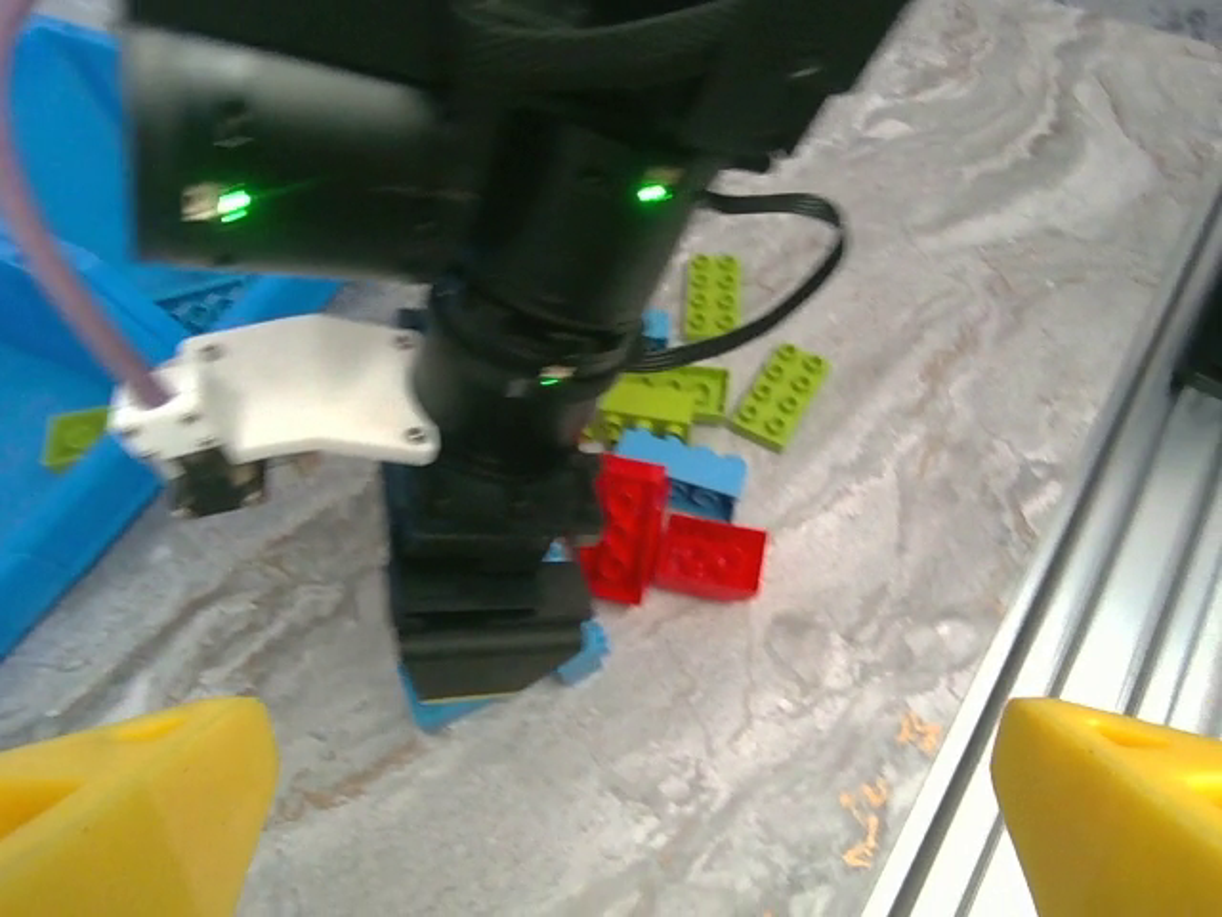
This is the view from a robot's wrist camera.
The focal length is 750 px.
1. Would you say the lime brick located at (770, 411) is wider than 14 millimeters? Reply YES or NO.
YES
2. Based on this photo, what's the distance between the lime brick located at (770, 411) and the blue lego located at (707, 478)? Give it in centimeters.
Best guess: 7.0 centimeters.
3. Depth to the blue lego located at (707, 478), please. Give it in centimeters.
It's about 35.9 centimeters away.
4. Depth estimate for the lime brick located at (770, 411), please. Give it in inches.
15.9 inches, roughly.
